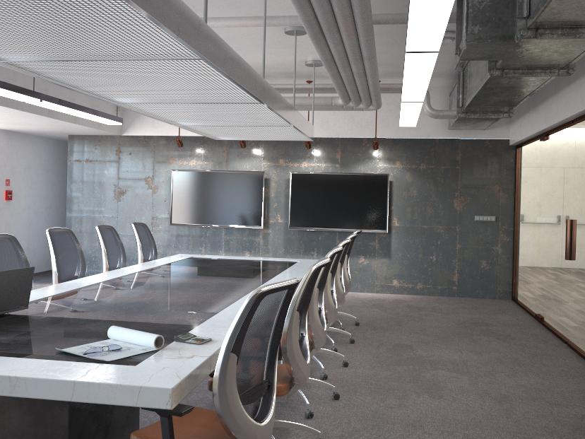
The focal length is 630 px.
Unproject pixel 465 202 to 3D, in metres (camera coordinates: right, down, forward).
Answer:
(2.77, -0.27, 10.01)

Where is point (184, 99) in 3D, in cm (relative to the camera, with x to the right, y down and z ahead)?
(-90, -100, 519)

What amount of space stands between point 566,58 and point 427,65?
1418 mm

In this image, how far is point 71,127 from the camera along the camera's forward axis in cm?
981

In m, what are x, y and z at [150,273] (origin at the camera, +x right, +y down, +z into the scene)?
(-1.38, 0.53, 6.09)

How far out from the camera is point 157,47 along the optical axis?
3.38 m

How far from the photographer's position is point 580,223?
6.50 metres

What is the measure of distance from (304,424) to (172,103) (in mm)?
2903

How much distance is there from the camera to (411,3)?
9.70 feet

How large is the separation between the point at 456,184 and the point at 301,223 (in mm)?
2578

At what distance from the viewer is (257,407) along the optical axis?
2852mm

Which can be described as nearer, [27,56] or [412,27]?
[412,27]

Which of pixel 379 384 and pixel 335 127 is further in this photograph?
pixel 335 127

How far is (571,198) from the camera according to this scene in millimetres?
6849

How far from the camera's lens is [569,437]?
413 cm

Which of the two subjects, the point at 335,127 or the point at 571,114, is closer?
the point at 571,114

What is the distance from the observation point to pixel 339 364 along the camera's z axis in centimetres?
579

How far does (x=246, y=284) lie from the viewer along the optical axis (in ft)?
18.1

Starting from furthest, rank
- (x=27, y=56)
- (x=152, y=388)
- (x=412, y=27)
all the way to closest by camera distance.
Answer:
(x=27, y=56), (x=412, y=27), (x=152, y=388)

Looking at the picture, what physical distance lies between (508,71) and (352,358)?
297 centimetres

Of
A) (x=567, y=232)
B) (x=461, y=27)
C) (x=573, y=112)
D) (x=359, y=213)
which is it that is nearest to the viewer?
(x=461, y=27)

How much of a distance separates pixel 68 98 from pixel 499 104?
5972 mm

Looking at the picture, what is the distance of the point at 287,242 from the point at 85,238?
360 cm
